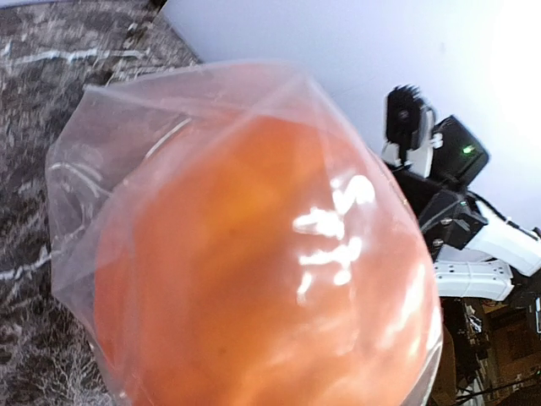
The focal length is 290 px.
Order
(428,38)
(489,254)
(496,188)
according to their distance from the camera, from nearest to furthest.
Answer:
1. (489,254)
2. (428,38)
3. (496,188)

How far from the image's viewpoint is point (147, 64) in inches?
16.48

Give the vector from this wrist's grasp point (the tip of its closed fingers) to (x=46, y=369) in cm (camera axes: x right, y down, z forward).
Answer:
(-18.3, 8.3, 7.5)

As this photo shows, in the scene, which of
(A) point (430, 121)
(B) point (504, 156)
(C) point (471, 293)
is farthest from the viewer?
(B) point (504, 156)

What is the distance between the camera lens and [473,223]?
30.3cm

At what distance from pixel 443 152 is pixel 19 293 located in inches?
17.21

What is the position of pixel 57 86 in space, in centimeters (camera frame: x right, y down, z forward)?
(-25.9, -14.8, 28.1)

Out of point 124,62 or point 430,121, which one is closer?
point 430,121

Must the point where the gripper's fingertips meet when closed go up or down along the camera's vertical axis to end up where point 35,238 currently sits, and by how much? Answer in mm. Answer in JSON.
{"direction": "up", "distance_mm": 23}

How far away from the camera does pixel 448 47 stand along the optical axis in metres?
0.417

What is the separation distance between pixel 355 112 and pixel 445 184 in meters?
0.322

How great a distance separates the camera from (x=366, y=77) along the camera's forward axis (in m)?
0.513

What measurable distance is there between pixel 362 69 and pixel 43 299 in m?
0.608

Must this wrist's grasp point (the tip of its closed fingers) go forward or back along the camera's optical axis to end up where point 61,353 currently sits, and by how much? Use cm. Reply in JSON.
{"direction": "forward", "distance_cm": 9.1}

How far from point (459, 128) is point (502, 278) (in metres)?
0.291

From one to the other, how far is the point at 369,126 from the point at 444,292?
0.352 m

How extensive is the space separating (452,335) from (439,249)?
11.297ft

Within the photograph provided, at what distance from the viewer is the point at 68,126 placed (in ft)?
0.907

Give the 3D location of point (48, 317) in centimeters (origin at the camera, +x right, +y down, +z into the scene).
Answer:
(-18.5, 9.8, 18.9)

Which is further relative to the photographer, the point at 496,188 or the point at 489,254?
the point at 496,188

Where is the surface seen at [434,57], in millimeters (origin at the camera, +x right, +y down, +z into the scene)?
(327, -281, 438)

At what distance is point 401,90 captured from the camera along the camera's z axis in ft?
0.697

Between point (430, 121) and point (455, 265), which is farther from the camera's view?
point (455, 265)

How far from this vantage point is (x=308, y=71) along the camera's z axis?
1.813 feet

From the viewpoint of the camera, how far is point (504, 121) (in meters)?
0.428

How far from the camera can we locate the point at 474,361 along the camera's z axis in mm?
2445

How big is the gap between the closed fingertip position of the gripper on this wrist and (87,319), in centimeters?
20.6
